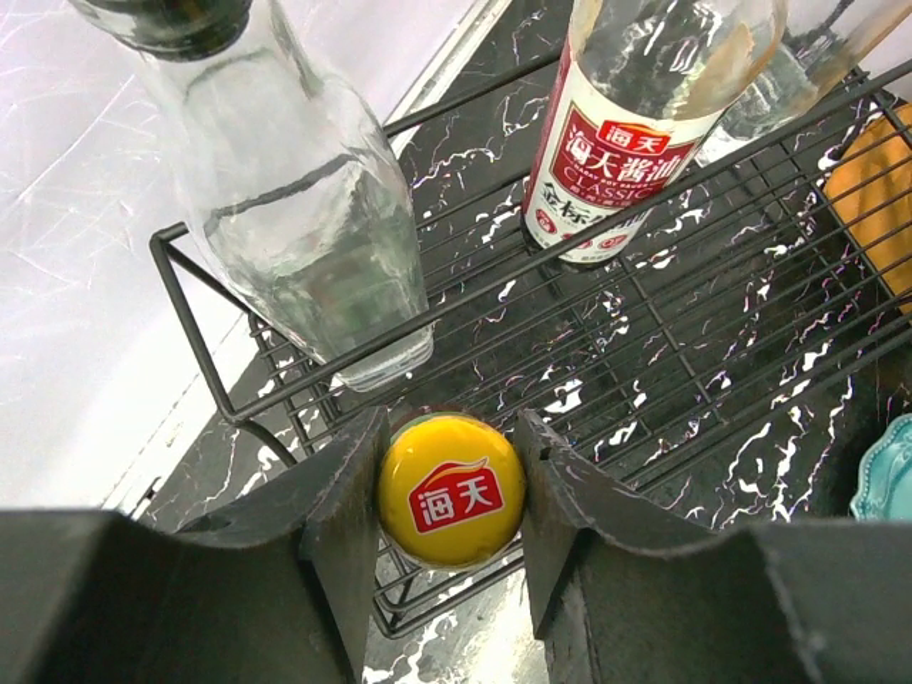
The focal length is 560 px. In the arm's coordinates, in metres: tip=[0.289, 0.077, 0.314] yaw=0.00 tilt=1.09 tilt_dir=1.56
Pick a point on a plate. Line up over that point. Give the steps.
Plate: pixel (881, 498)
Going straight down, the gripper lands at: (450, 419)
Offset right in the picture ≈ 0.340 m
Offset up in the picture ≈ -0.029 m
Picture right, in the arm's axes = (cos(yaw), sin(yaw)) = (cos(0.00), sin(0.00)) = (1.000, 0.000)
Picture up, in the arm's axes = (-sin(yaw), cos(yaw)) = (0.000, 1.000)
Move = offset right × picture right + offset up × picture up = 0.340 × (1.000, 0.000) + (-0.029) × (0.000, 1.000) = (0.340, -0.029) m
Goal = tip + move = (0.289, 0.077) + (0.340, -0.029) = (0.629, 0.048) m
Length of the move = √(0.340² + (-0.029)²) = 0.341 m
Lined up before the move (within 0.02 m)? 0.341 ≥ 0.02, so no
